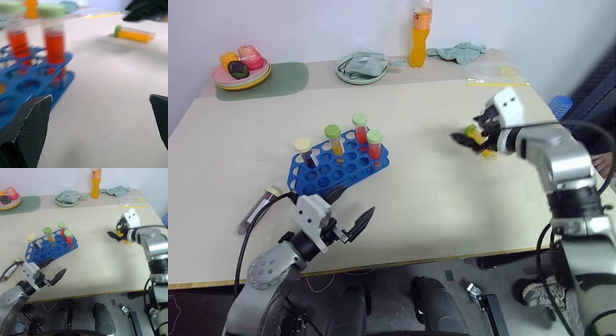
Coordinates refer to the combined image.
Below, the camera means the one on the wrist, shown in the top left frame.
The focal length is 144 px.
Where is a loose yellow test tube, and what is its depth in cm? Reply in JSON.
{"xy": [134, 34], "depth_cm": 41.9}
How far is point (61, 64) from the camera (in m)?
0.21
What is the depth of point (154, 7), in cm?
27.8
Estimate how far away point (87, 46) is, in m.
0.37
